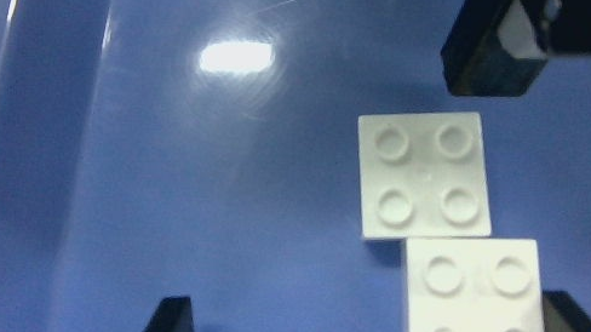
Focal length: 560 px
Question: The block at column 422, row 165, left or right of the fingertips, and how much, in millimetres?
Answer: right by 15 millimetres

